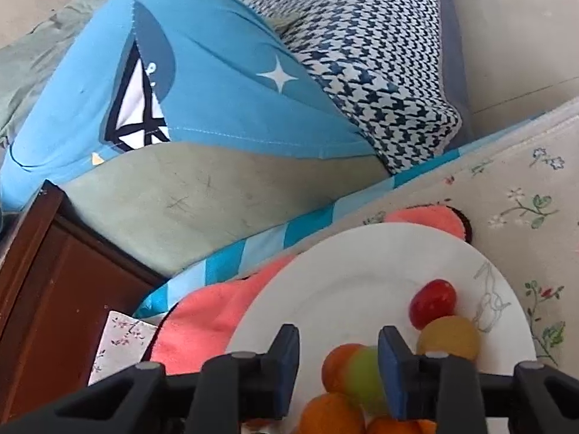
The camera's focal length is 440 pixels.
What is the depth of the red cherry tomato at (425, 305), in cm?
22.0
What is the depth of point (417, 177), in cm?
30.9
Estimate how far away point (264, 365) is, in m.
0.103
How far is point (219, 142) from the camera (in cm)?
32.0
